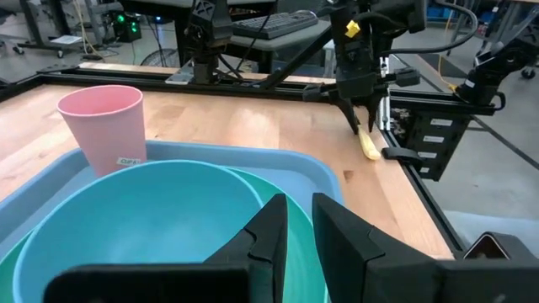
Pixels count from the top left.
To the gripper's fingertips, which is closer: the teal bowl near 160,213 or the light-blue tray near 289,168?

The teal bowl.

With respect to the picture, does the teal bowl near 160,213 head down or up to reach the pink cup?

Up.

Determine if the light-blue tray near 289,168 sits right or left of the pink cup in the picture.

Right.

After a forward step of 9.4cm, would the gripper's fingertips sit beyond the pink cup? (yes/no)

No.

